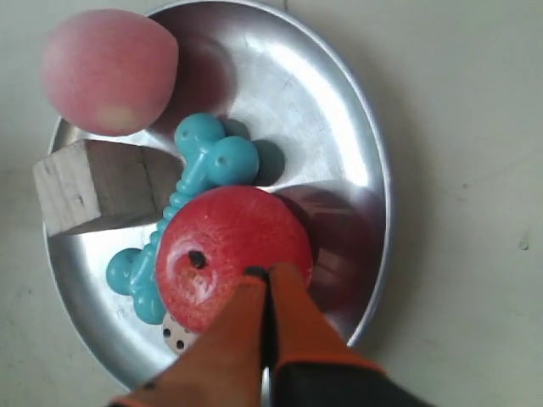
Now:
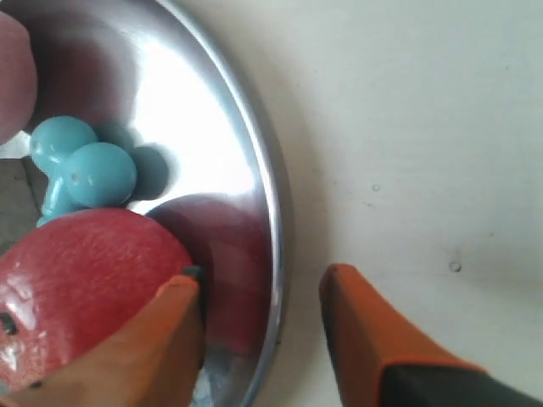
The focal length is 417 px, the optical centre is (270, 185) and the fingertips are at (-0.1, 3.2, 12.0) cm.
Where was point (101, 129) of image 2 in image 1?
[225, 125]
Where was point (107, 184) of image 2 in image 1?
[241, 168]
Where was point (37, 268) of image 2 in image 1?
[224, 220]
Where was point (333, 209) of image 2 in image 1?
[431, 203]
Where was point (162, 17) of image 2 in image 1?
[286, 33]
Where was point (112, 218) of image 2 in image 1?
[260, 192]
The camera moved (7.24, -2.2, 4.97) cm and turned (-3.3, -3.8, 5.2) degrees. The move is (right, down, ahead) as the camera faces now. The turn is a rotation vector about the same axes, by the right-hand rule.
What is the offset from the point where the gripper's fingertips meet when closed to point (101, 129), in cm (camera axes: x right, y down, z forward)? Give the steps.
Same point in image 1: (225, 125)
Lens distortion: small
Without the rotation = (225, 125) rotated by (3.3, 3.8, -5.2) degrees = (246, 104)
Disparity in x = 246 − 101 = 145 px
Pixels from centre = 246 − 270 = -24 px
Depth = (focal length × move right − pixels from centre × move ahead) ÷ disparity = (417 × 7.24 − (-24) × 4.97) ÷ 145 = (3019.08 − (-119.28)) ÷ 145 = 3138.36 ÷ 145 = 21.6 cm
Right of the camera = (x − centre x) × depth ÷ focal length = (101 − 270) × 21.6 ÷ 417 = -8.8 cm
Down from the camera = (y − centre y) × depth ÷ focal length = (129 − 185) × 21.6 ÷ 417 = -2.9 cm
Offset = (right, down, depth) − fingertips = (-8.8, -2.9, 21.6) − (-0.1, 3.2, 12.0) = (-8.7, -6.1, 9.6) cm
Between the fingers? no
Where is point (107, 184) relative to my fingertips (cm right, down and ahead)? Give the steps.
Same point in image 1: (241, 168)
Lens distortion: small
Without the rotation = (241, 168) rotated by (3.3, 3.8, -5.2) degrees = (266, 145)
Disparity in x = 266 − 107 = 159 px
Pixels from centre = 266 − 270 = -4 px
Depth = (focal length × move right − pixels from centre × move ahead) ÷ disparity = (417 × 7.24 − (-4) × 4.97) ÷ 159 = (3019.08 − (-19.88)) ÷ 159 = 3038.96 ÷ 159 = 19.1 cm
Right of the camera = (x − centre x) × depth ÷ focal length = (107 − 270) × 19.1 ÷ 417 = -7.5 cm
Down from the camera = (y − centre y) × depth ÷ focal length = (184 − 185) × 19.1 ÷ 417 = 0.0 cm
Offset = (right, down, depth) − fingertips = (-7.5, 0.0, 19.1) − (-0.1, 3.2, 12.0) = (-7.4, -3.2, 7.1) cm
Between the fingers? no
